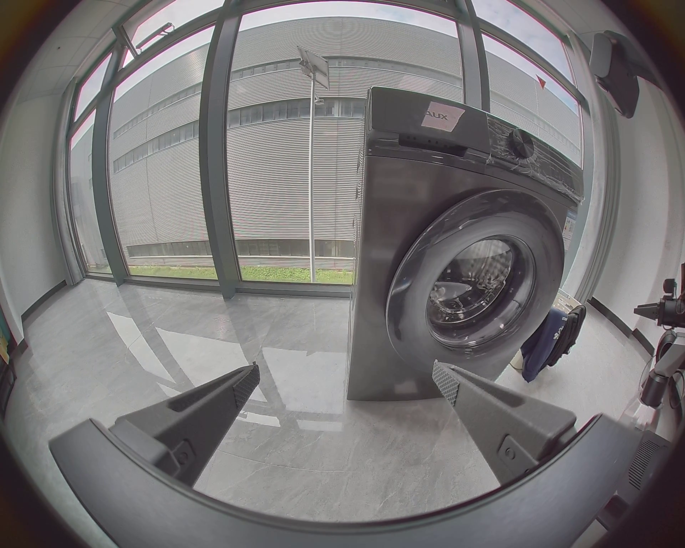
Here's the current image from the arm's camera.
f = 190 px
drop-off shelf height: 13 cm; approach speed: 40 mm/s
**Question:** which of the point at x=428, y=249 and the surface at x=279, y=244 does the camera see from farther away
**Answer:** surface at x=279, y=244

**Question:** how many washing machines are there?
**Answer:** just one

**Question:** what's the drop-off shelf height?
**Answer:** the drop-off shelf height is 13 cm.

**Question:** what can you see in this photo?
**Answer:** there's a dark front-loading washing machine, big windows, a shiny grey tiled floor, a building and a light pole outside, and two gripper fingers.

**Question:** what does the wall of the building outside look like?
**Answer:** it's grey with thin horizontal ridges running across it.

